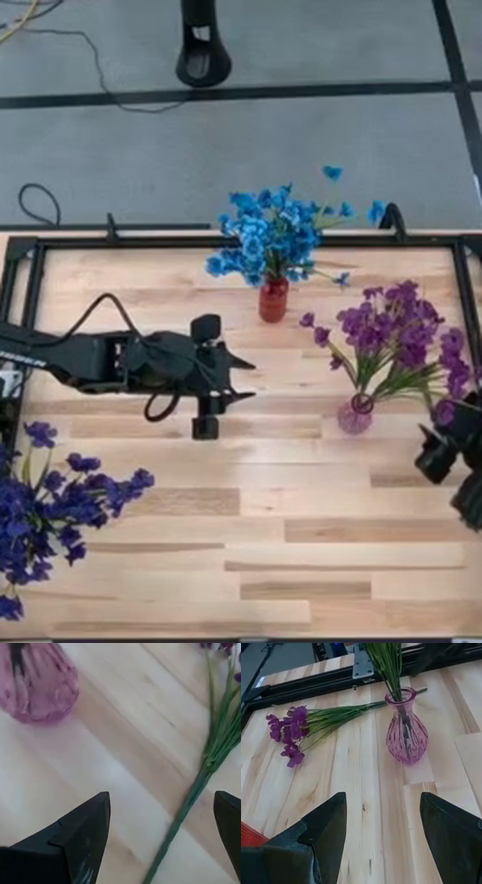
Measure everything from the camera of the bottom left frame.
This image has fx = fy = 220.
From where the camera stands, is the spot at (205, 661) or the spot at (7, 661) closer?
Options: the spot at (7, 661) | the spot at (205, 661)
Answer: the spot at (7, 661)
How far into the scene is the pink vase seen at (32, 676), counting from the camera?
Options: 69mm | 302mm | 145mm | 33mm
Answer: 145mm
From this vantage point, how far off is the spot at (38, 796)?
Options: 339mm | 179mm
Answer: 179mm
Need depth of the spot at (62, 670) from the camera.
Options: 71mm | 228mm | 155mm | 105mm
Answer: 155mm
